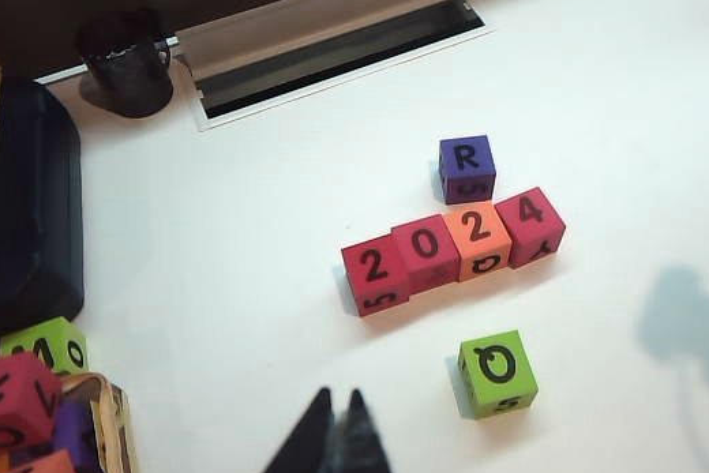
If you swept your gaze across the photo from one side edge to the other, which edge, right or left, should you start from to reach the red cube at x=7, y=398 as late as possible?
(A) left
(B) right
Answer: (B)
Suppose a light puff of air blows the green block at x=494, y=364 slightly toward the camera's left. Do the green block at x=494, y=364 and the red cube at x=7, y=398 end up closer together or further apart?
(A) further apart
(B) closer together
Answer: (B)
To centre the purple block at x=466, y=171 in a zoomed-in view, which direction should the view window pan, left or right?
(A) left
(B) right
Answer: (B)
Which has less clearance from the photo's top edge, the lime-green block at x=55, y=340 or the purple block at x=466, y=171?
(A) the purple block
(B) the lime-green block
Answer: (A)
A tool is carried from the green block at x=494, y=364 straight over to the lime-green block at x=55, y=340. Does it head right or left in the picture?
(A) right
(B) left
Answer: (B)
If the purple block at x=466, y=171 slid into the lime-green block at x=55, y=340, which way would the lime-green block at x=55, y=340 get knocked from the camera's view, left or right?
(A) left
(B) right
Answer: (A)
